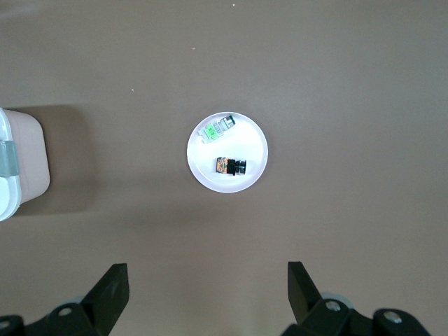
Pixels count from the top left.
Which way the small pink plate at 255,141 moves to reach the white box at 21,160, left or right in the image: left.
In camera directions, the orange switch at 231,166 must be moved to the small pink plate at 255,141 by 6 centimetres to the right, 6 centimetres up and 1 centimetre forward.
